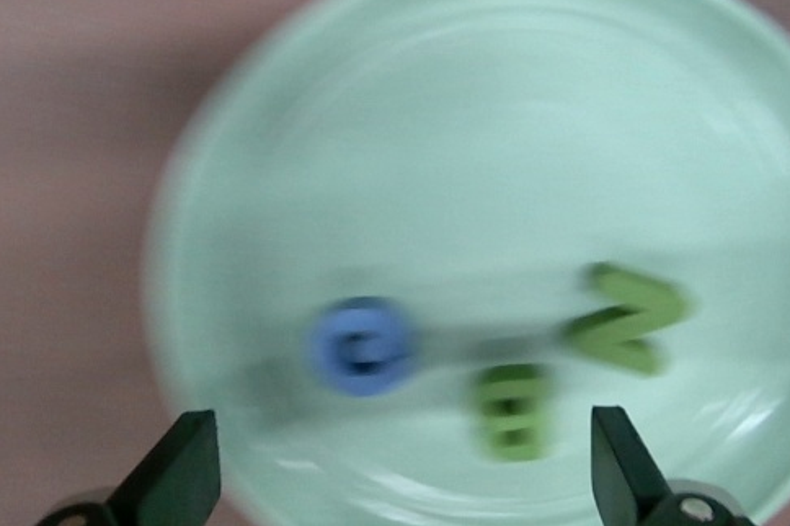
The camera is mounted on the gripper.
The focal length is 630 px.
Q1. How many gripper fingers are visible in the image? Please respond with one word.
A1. Two

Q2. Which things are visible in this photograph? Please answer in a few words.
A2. Plate, letter-shaped pieces, gripper fingers

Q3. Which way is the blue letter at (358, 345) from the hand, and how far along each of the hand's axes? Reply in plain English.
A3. Estimate: 1.6 centimetres left, 0.8 centimetres up and 3.3 centimetres forward.

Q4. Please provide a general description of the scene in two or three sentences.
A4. A pale green plate rests on a pinkish-brown surface and holds several letter-shaped pieces in blue and green. The dark fingers of a gripper are visible at the bottom of the view. The image is somewhat blurred.

